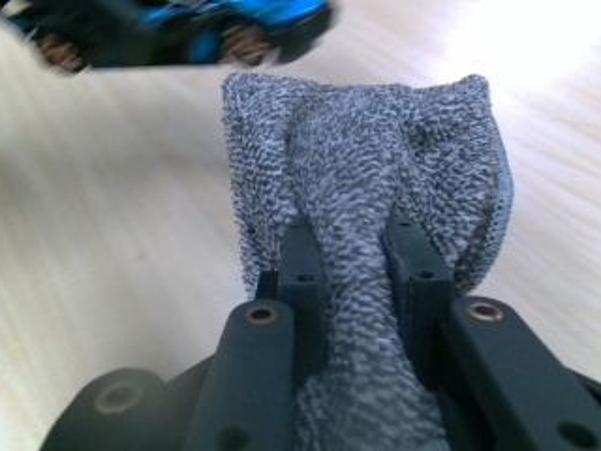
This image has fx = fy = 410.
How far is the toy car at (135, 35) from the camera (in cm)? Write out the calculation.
True size ≈ 12.9 cm
Edges: (25, 35), (322, 35)
Size in the image = 322 - 25 = 297 px
Depth = focal length · true size / size in the image = 410 · 12.9 / 297 = 17.8 cm
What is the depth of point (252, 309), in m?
0.070
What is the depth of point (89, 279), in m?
0.207
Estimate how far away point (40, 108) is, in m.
0.295
